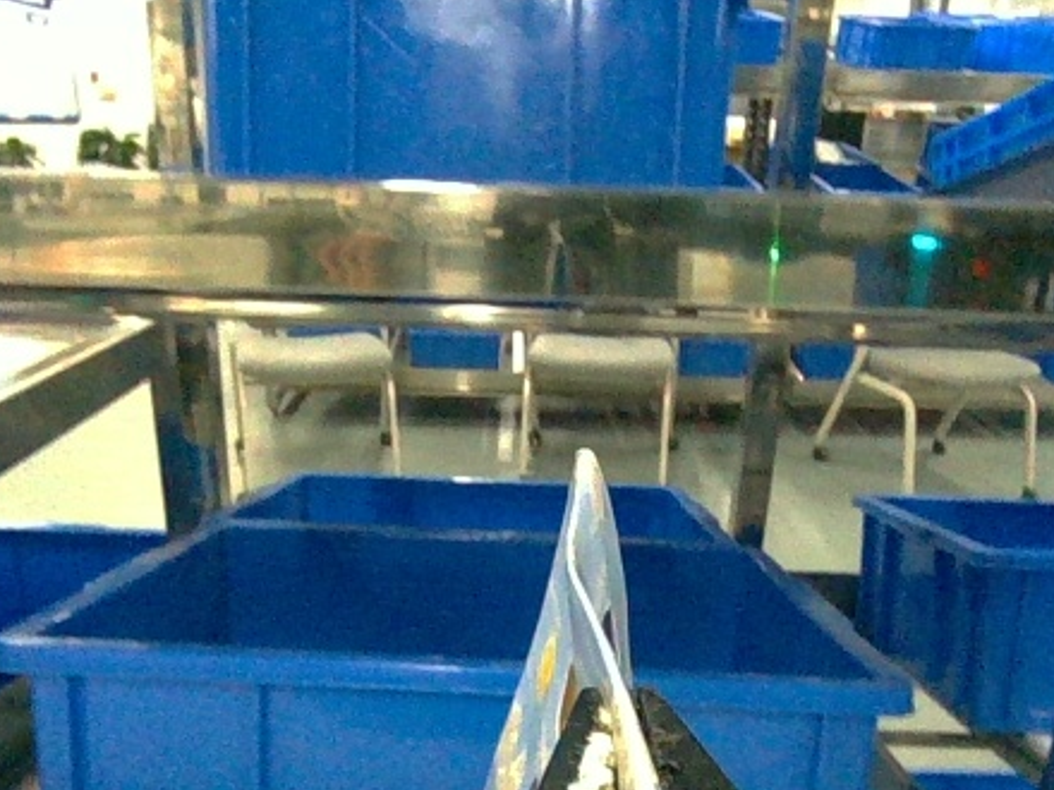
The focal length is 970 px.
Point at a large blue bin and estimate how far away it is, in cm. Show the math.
Position in the image: (374, 56)
Endpoints: (207, 54), (729, 67)
Size in pixels = sqrt((729 - 207)^2 + (67 - 54)^2) = 522 px
Real size ≈ 32.7 cm
Depth = focal length * real size / size in pixels = 970 * 32.7 / 522 = 60.8 cm
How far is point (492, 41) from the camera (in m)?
0.59
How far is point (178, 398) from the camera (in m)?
1.12
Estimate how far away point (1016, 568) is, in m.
0.84
